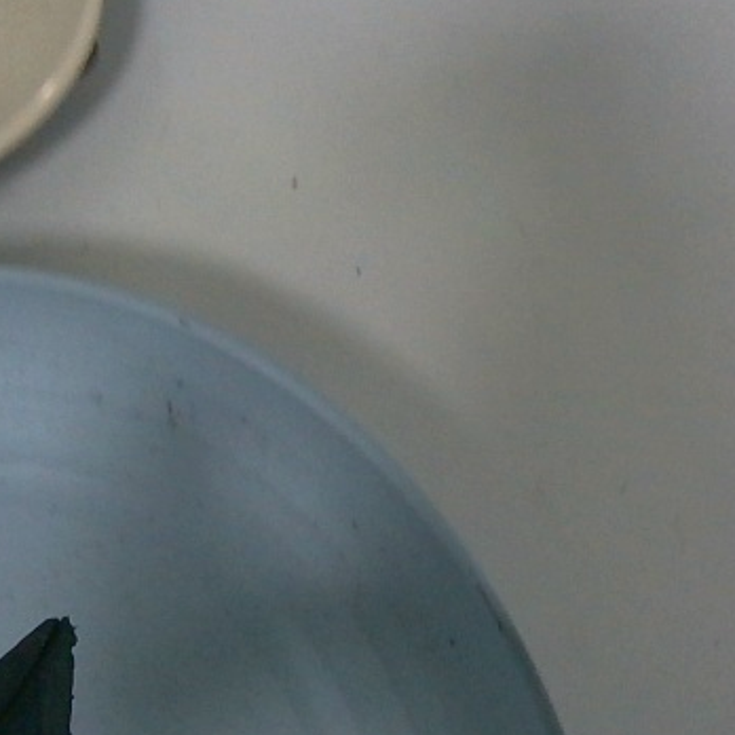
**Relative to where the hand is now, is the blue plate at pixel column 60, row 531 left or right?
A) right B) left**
B

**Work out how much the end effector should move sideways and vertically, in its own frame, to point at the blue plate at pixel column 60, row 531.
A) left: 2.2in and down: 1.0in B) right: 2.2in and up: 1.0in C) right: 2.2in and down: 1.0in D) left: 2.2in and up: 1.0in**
A

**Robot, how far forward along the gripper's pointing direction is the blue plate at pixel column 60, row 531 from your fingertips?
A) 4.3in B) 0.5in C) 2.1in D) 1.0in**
C

